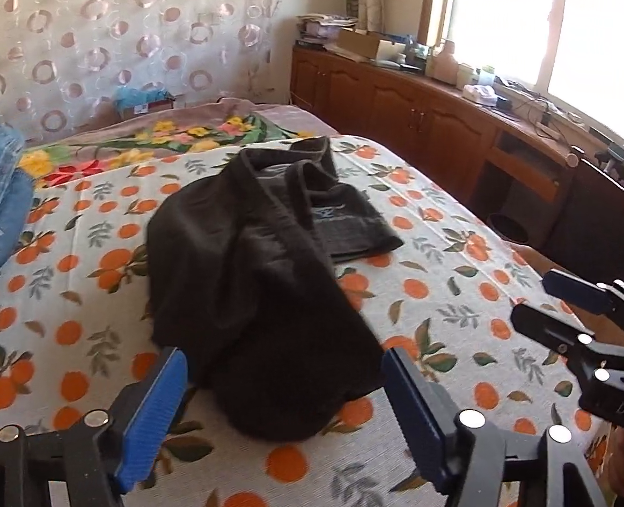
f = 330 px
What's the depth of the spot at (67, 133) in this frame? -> 1.46 m
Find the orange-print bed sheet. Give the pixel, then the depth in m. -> (292, 500), 0.13 m
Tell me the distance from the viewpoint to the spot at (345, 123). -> 1.82 m
